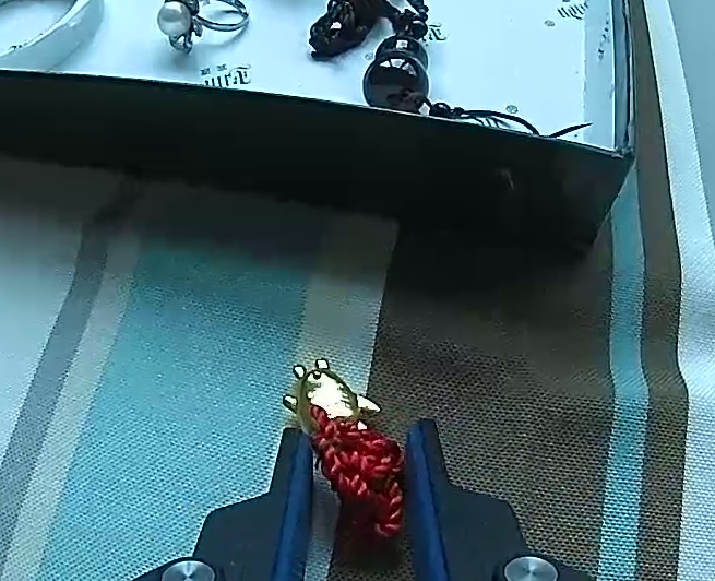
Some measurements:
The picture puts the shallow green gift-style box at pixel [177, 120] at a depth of one hundred forty-six millimetres.
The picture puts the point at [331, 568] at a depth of one hundred twenty-one millimetres.
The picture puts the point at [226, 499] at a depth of one hundred twenty-eight millimetres.
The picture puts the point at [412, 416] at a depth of one hundred thirty-four millimetres.
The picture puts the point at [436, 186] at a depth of one hundred forty-five millimetres.
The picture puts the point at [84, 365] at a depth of one hundred forty-four millimetres.
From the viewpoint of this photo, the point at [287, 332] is one hundred forty-six millimetres away.
